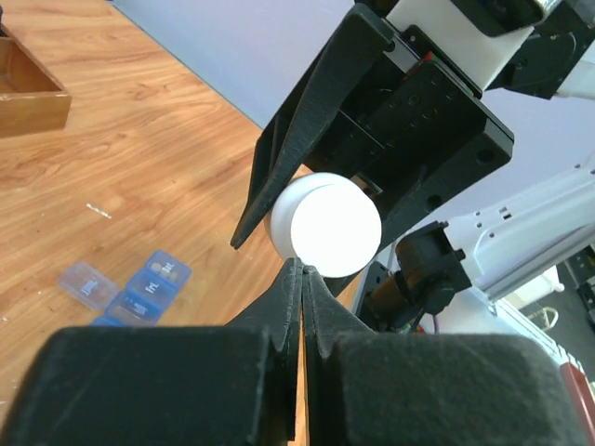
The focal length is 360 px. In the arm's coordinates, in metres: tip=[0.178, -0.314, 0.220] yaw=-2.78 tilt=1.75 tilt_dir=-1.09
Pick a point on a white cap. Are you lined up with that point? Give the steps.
White cap: pixel (325, 222)
Spot straight below the gripper: (301, 271)
Offset right in the picture ≈ 0.000 m
Offset up in the picture ≈ 0.011 m
Picture right, in the arm's axes = (cos(yaw), sin(yaw)) = (cos(-2.78), sin(-2.78)) = (-0.935, -0.354)
Picture up, in the arm's axes = (-sin(yaw), cos(yaw)) = (0.354, -0.935)
Move = offset right · picture right + offset up · picture up = 0.000 · (-0.935, -0.354) + 0.011 · (0.354, -0.935) = (0.004, -0.010) m
Goal = tip + move = (0.178, -0.314) + (0.004, -0.010) = (0.182, -0.324) m
Distance to move = √(0.004² + (-0.010)²) = 0.011 m
Lined up (within 0.02 m)? 0.011 < 0.02, so yes
